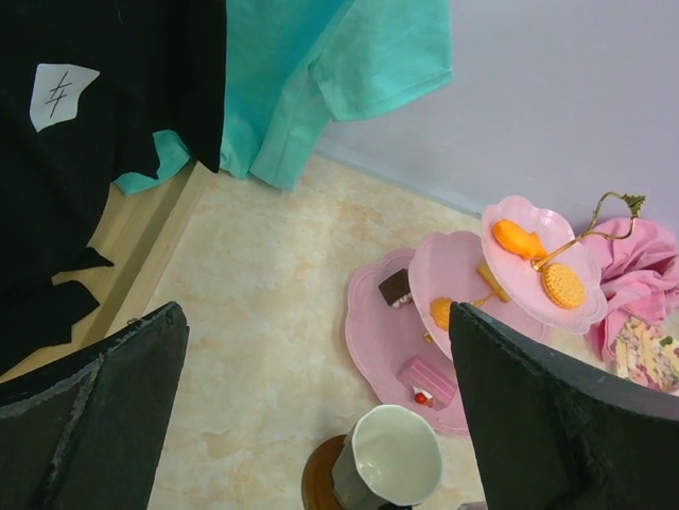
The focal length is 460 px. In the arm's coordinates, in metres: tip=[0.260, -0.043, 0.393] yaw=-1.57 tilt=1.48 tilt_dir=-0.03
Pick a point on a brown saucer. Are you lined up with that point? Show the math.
Brown saucer: pixel (317, 489)
Going straight down, the gripper lands at: (190, 482)
Offset right in the image ≈ 0.129 m
Offset up in the image ≈ 0.000 m
Image right, in the arm's axes = (cos(yaw), sin(yaw)) = (cos(-1.57), sin(-1.57)) = (0.001, -1.000)
Image up, in the arm's axes = (-sin(yaw), cos(yaw)) = (1.000, 0.001)
Move = offset right × image right + offset up × image up = 0.129 × (0.001, -1.000) + 0.000 × (1.000, 0.001) = (0.000, -0.129) m
Goal = tip + move = (0.260, -0.043) + (0.000, -0.129) = (0.260, -0.172) m
Length of the move = √(0.000² + (-0.129)²) = 0.129 m
Lined up (within 0.02 m)? 0.129 ≥ 0.02, so no
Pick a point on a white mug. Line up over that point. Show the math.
White mug: pixel (386, 472)
Going straight down, the gripper lands at: (190, 482)
Offset right in the image ≈ 0.179 m
Offset up in the image ≈ 0.010 m
Image right, in the arm's axes = (cos(yaw), sin(yaw)) = (cos(-1.57), sin(-1.57)) = (0.001, -1.000)
Image up, in the arm's axes = (-sin(yaw), cos(yaw)) = (1.000, 0.001)
Move = offset right × image right + offset up × image up = 0.179 × (0.001, -1.000) + 0.010 × (1.000, 0.001) = (0.010, -0.179) m
Goal = tip + move = (0.260, -0.043) + (0.010, -0.179) = (0.270, -0.222) m
Length of the move = √(0.010² + (-0.179)²) = 0.179 m
Lined up already (within 0.02 m)? 0.179 ≥ 0.02, so no
